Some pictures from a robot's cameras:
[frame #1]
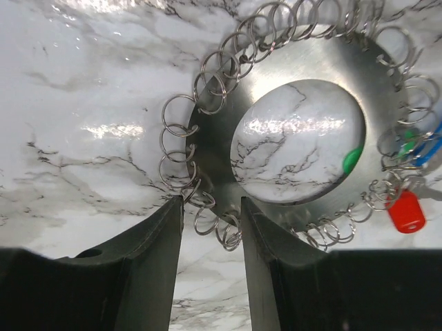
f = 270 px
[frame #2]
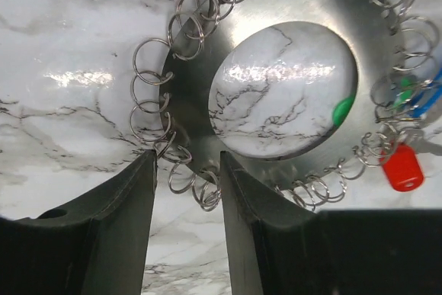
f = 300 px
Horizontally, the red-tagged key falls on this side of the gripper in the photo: right
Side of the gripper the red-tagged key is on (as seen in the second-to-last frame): right
